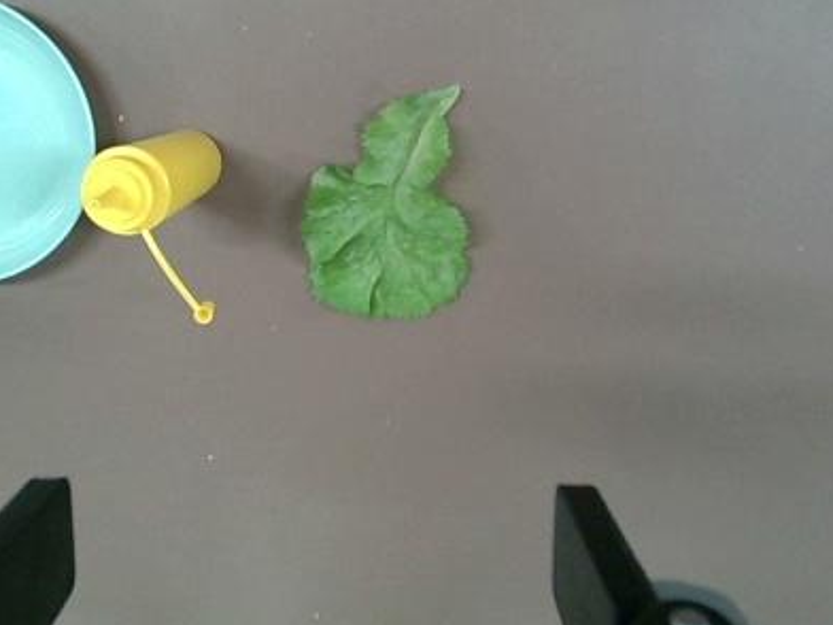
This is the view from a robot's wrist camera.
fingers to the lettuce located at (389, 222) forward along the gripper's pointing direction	40.2 centimetres
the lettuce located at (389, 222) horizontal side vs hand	right
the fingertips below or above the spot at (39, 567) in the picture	above
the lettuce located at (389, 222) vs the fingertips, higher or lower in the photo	higher
